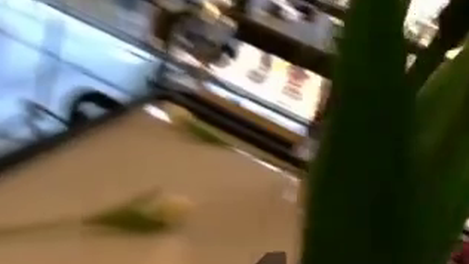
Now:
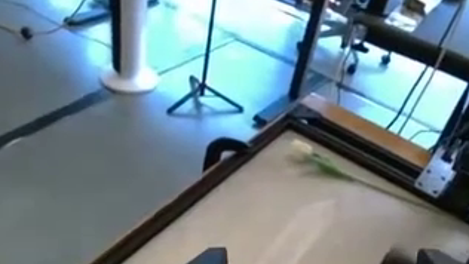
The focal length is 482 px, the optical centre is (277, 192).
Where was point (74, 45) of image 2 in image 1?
out of view
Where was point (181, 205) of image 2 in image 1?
[41, 147]
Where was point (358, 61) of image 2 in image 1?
hidden
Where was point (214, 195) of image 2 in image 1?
[81, 144]
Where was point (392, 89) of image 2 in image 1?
hidden
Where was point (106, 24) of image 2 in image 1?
out of view
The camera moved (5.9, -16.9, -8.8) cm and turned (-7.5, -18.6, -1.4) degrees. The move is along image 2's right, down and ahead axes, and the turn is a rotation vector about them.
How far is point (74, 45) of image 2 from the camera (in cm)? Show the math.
Same point in image 1: out of view, so can't triangulate
Depth by eye: about 273.2 cm
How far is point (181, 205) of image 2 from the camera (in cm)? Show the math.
Same point in image 1: (41, 147)
Lens distortion: small
Corrected for the turn = (41, 147) rotated by (7.5, 18.6, 1.4) degrees = (213, 86)
Parallax in y = 86 - 205 = -119 px
Pixels from centre = 86 - 192 = -106 px
Depth = (focal length * move down - pixels from centre * move ahead) / parallax = (482 * (-16.9) - (-106) * (-8.8)) / (-119) = (-8145.8 - 932.8) / (-119) = -9078.6 / (-119) = 76.3 cm
